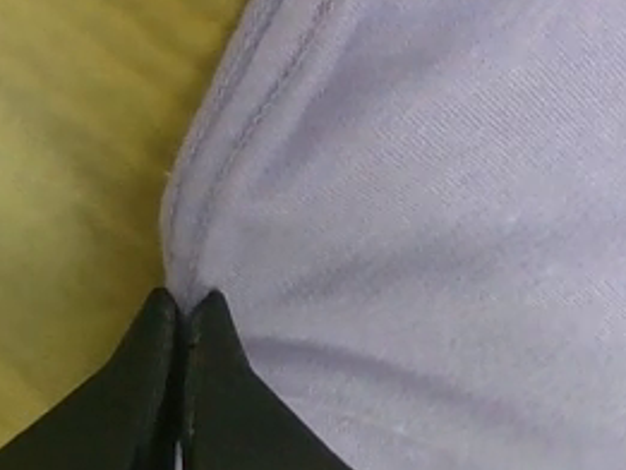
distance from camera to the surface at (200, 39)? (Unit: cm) 13.9 cm.
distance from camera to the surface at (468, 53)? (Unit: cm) 14.2 cm.
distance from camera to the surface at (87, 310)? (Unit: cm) 15.3 cm.
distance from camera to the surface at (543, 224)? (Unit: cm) 15.3 cm.
